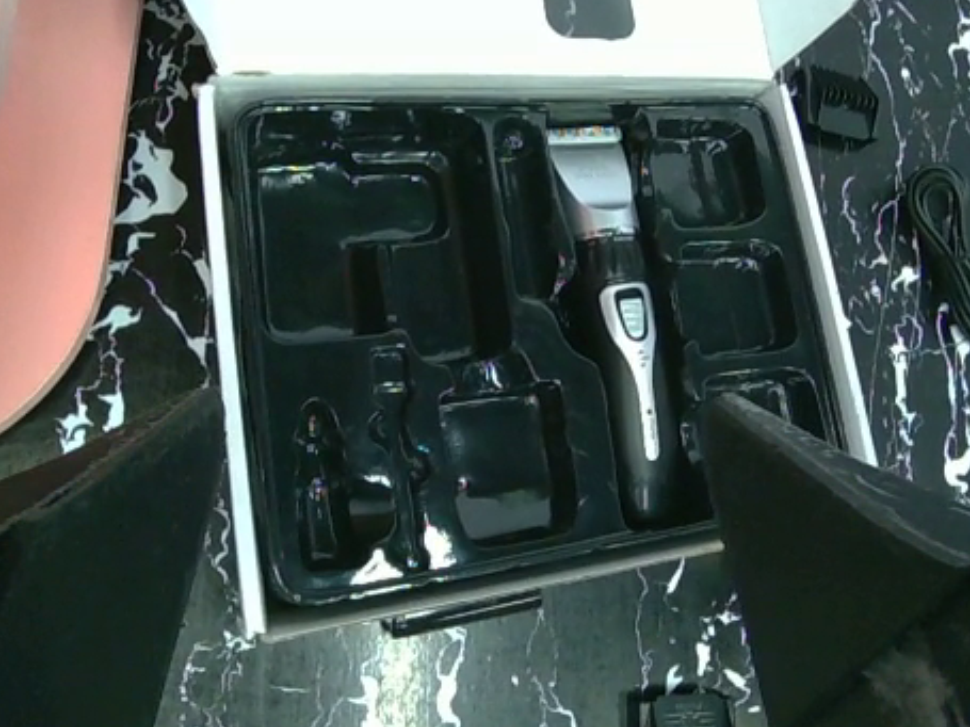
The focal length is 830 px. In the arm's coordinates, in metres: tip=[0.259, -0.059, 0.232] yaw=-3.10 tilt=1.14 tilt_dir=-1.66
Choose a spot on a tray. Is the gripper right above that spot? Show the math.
Tray: at (320, 244)
Spot straight below the gripper: (333, 466)
Offset right in the image ~ -0.005 m
Offset up in the image ~ 0.098 m
Image right, in the arm's axes = (cos(yaw), sin(yaw)) = (cos(-3.10), sin(-3.10)) = (-0.999, -0.042)
Image up, in the arm's axes = (-sin(yaw), cos(yaw)) = (0.042, -0.999)
Move = offset right * image right + offset up * image up = -0.005 * (-0.999, -0.042) + 0.098 * (0.042, -0.999) = (0.009, -0.098) m
New position = tip + move = (0.259, -0.059) + (0.009, -0.098) = (0.268, -0.157) m
Distance to move = sqrt(0.009**2 + (-0.098)**2) = 0.098 m
Lined up (within 0.02 m)? 0.098 >= 0.02, so no
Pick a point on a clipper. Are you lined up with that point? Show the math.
Clipper: at (632, 359)
Spot straight below the gripper: (333, 466)
Offset right in the image ~ 0.124 m
Offset up in the image ~ 0.048 m
Image right, in the arm's axes = (cos(yaw), sin(yaw)) = (cos(-3.10), sin(-3.10)) = (-0.999, -0.042)
Image up, in the arm's axes = (-sin(yaw), cos(yaw)) = (0.042, -0.999)
Move = offset right * image right + offset up * image up = 0.124 * (-0.999, -0.042) + 0.048 * (0.042, -0.999) = (-0.122, -0.053) m
New position = tip + move = (0.259, -0.059) + (-0.122, -0.053) = (0.137, -0.112) m
Distance to move = sqrt((-0.122)**2 + (-0.053)**2) = 0.133 m
Lined up (within 0.02 m)? 0.133 >= 0.02, so no
